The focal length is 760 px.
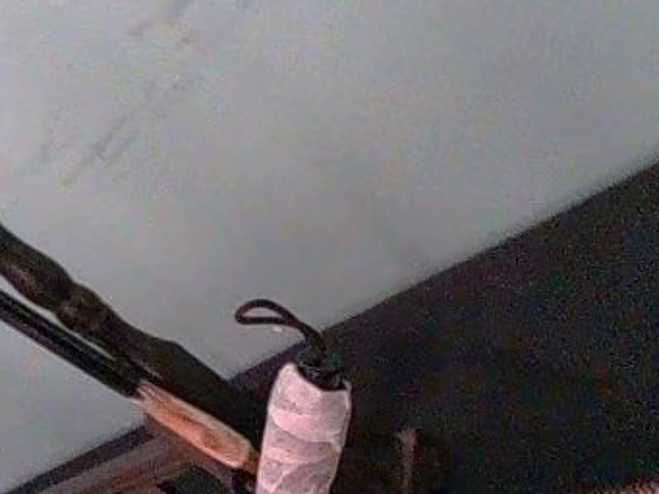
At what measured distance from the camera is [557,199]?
363 millimetres

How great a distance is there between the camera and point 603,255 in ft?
1.050

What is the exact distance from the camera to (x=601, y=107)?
0.329 metres

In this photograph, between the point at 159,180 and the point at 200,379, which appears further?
the point at 159,180

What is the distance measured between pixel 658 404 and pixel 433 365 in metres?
0.108

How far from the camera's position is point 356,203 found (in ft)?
1.238

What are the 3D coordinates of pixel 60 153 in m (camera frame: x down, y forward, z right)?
(-0.048, 0.376, -0.136)

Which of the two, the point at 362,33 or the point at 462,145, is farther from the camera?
the point at 462,145

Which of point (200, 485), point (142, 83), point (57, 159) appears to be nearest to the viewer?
point (200, 485)

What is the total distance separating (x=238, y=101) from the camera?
345mm

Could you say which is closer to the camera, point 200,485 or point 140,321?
point 200,485

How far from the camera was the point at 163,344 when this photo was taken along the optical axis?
0.705ft

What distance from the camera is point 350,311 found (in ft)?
1.403

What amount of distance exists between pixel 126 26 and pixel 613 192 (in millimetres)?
220

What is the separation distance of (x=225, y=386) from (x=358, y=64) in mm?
162

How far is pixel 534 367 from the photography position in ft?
1.003

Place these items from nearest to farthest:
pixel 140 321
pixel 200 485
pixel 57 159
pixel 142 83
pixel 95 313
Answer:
pixel 95 313 → pixel 200 485 → pixel 142 83 → pixel 57 159 → pixel 140 321

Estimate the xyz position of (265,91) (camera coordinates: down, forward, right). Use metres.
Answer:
(-0.069, 0.340, -0.029)

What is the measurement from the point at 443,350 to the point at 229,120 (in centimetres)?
14.3

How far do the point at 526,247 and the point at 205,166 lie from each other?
15.5 centimetres

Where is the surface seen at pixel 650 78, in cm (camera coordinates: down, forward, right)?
(-6.6, 31.9, 12.4)

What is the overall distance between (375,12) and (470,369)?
152 millimetres

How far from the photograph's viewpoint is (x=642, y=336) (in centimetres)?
28.0
